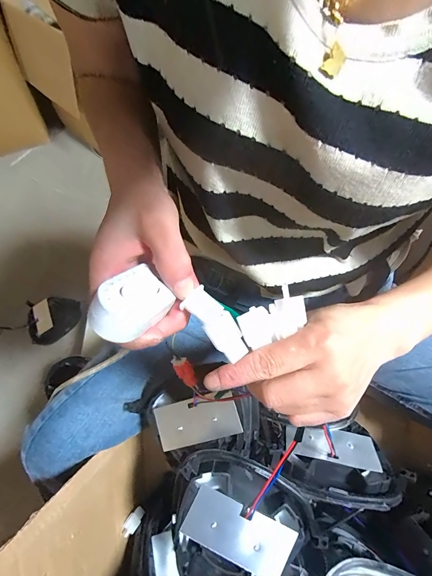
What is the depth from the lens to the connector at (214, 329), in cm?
17.2
